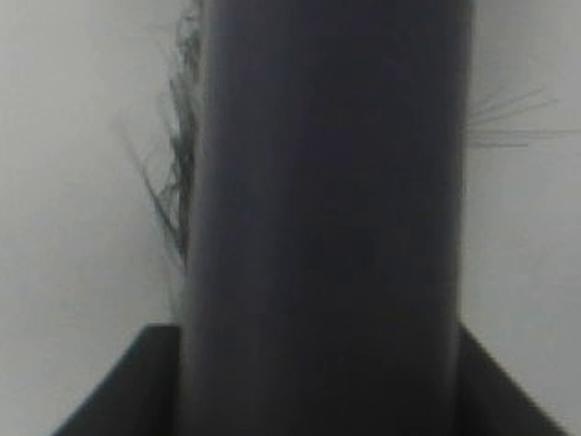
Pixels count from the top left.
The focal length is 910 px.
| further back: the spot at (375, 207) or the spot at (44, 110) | The spot at (44, 110). |
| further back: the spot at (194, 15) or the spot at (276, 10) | The spot at (194, 15). |
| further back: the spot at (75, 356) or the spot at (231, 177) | The spot at (75, 356). |
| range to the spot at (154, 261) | 18cm. |
